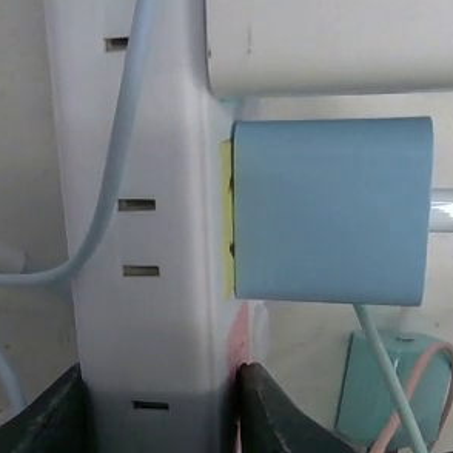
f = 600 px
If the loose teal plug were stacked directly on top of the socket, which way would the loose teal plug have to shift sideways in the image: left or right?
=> left
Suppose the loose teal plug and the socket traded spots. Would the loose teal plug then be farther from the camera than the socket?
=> no
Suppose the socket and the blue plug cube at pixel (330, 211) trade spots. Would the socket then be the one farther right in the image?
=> yes
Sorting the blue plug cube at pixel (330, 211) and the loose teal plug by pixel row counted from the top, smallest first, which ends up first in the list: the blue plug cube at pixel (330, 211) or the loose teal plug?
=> the blue plug cube
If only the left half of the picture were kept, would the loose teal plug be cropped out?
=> yes
